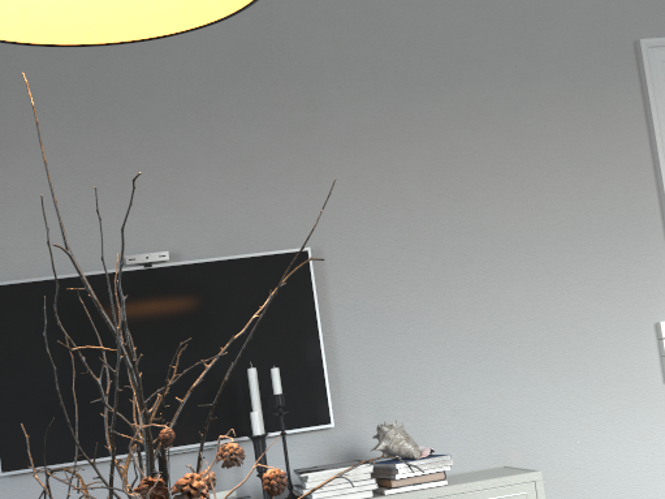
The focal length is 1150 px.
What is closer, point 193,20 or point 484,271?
point 193,20

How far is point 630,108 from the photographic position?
13.7ft

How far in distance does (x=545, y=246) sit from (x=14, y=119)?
185 cm

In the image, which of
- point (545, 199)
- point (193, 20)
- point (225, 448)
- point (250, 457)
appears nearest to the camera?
point (225, 448)

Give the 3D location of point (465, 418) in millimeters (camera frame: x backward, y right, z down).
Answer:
(-3939, 457, 583)

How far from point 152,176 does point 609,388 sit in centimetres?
174

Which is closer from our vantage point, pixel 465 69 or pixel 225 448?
pixel 225 448

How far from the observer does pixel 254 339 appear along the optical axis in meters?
3.84

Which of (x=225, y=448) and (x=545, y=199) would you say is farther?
(x=545, y=199)

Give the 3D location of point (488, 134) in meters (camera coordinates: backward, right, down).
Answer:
(-4.10, 0.56, -0.41)

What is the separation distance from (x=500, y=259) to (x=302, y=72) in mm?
948

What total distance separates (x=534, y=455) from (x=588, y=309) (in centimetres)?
55

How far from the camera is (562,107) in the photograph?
13.6ft

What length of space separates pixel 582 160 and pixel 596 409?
0.90m

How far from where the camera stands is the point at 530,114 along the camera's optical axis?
163 inches

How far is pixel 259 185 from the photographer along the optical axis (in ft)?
13.0

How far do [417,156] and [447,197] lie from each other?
18cm

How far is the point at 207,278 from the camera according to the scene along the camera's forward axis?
3852 millimetres

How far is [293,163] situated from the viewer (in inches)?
157

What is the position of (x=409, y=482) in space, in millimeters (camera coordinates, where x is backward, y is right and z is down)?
(-3432, 230, 698)

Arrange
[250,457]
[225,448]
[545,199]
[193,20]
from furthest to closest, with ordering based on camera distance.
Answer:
[545,199]
[250,457]
[193,20]
[225,448]

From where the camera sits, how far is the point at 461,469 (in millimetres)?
3912

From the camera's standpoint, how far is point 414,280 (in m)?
3.98
